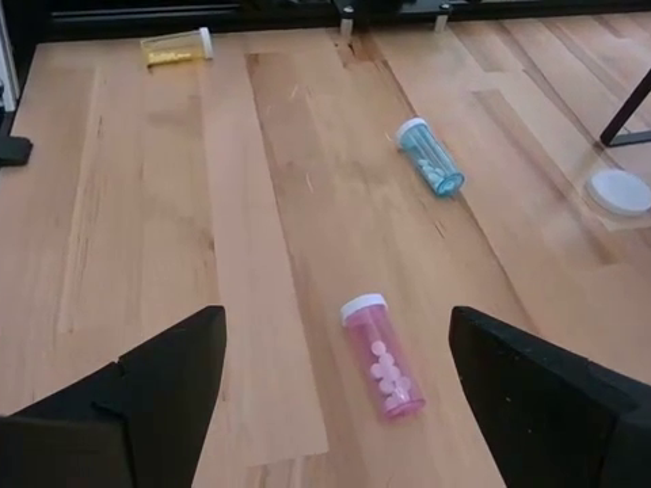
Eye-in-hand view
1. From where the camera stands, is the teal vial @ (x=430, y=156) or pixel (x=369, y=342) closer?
pixel (x=369, y=342)
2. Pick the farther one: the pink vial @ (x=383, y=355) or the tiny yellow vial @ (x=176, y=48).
tiny yellow vial
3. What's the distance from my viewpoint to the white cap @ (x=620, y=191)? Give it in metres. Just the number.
0.343
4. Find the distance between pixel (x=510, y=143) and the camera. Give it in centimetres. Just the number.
37.8
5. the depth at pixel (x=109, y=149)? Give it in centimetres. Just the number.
33.1
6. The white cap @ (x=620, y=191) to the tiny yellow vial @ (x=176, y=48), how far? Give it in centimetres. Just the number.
40.1
